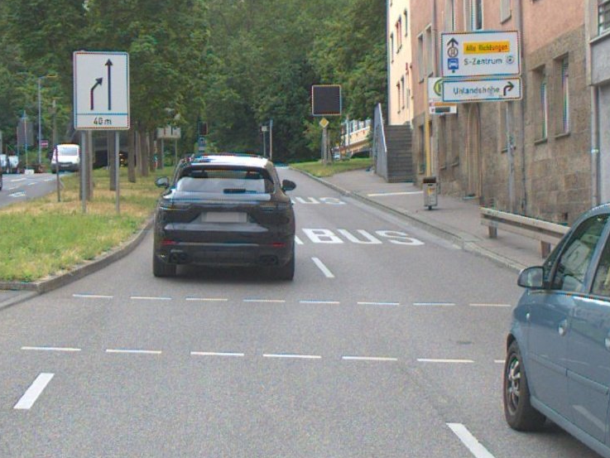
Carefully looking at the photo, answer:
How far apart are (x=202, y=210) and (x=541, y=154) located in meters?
13.8

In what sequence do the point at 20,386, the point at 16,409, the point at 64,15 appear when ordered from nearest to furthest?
the point at 16,409 < the point at 20,386 < the point at 64,15

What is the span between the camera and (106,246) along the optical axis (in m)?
20.8

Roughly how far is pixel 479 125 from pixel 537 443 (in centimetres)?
2898

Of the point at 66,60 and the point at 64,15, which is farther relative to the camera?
the point at 66,60

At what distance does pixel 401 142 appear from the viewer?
56850 mm

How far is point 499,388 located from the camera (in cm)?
1081

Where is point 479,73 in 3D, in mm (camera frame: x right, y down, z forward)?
(3930, -3355, 30338)

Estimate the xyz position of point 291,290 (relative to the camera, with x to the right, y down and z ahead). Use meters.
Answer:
(-0.17, 0.75, 17.35)

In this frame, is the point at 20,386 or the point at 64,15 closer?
the point at 20,386

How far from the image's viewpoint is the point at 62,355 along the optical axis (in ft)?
38.0

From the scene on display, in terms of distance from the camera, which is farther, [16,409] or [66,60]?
[66,60]

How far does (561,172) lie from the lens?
27759mm

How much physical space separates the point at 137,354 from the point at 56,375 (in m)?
1.30

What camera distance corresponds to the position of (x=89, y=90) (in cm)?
2880

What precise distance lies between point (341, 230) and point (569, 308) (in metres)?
20.3

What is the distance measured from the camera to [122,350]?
12024mm

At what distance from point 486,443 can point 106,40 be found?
2432 centimetres

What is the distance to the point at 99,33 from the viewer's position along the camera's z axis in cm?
3129

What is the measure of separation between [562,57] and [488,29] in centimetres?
687

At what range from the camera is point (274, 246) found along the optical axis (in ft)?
56.8

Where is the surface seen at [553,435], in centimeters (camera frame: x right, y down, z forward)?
(160, 127, 874)

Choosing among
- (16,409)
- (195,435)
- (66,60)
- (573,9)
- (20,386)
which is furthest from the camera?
(66,60)
